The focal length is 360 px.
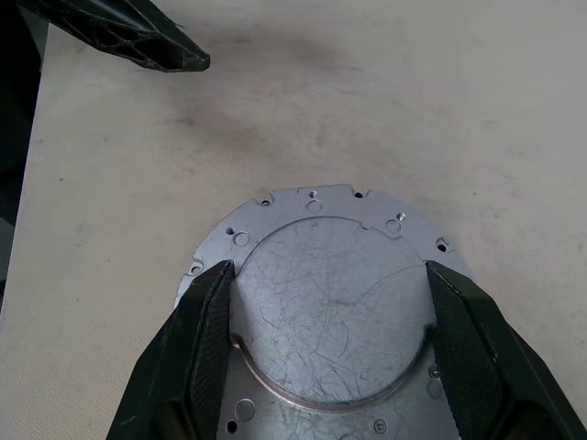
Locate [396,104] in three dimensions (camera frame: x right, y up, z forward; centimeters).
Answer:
(5.5, 5.8, 19.1)

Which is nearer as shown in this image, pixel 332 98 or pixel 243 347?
pixel 243 347

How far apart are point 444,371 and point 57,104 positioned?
219mm

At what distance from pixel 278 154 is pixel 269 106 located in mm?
33

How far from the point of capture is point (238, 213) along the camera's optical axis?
118 mm

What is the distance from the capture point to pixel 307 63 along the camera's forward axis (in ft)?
0.682

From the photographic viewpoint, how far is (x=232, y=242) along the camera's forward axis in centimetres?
11.1

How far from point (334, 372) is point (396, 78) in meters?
0.167

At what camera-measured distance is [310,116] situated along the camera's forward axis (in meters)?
0.187

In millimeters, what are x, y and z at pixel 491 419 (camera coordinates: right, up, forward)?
(37, -38, 66)

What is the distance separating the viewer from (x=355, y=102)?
19.2cm

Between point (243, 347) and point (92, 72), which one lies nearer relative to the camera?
point (243, 347)

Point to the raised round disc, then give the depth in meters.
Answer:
(335,312), 0.096 meters

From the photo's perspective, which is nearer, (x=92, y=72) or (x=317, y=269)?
(x=317, y=269)

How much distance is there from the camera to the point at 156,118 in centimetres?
18.7

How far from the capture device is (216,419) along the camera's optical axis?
0.078 meters

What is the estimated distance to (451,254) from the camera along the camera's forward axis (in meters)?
0.108

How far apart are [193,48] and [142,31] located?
1.9 centimetres
